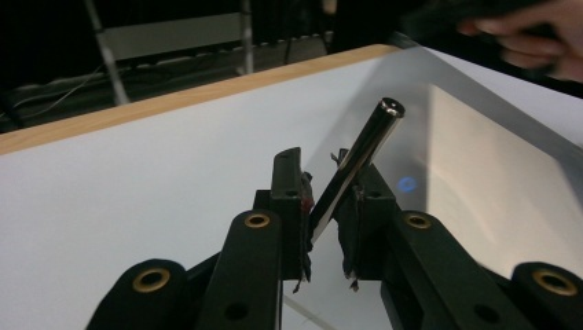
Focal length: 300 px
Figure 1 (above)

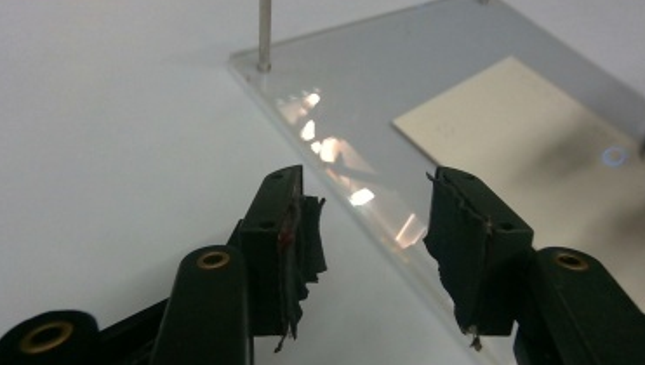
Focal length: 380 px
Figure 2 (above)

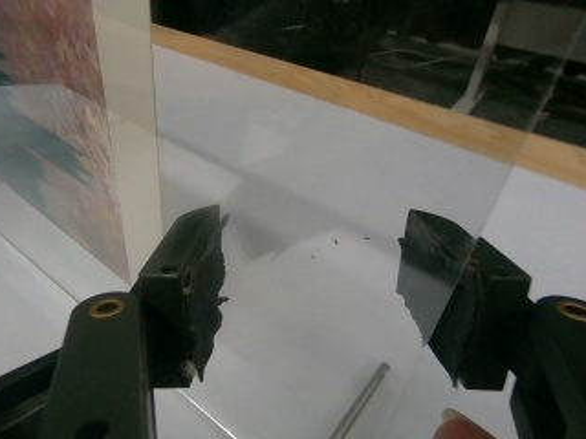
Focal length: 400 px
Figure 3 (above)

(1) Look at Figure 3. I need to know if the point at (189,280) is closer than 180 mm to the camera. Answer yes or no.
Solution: Yes
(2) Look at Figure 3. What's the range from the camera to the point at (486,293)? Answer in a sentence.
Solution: Its depth is about 68 mm.
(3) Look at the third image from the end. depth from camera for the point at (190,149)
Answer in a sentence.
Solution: I'd estimate 316 mm.
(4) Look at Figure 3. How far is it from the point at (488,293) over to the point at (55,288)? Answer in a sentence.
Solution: It's about 239 mm.
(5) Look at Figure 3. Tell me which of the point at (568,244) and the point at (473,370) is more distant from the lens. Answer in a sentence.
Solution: The point at (568,244) is the more distant one.
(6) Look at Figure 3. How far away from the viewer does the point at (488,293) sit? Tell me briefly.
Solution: 68 mm.
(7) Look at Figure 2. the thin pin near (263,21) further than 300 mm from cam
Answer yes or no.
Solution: No
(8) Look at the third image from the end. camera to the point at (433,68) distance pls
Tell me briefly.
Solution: Roughly 529 mm.
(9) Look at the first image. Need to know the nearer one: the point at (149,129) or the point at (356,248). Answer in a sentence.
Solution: The point at (356,248) is the nearer one.
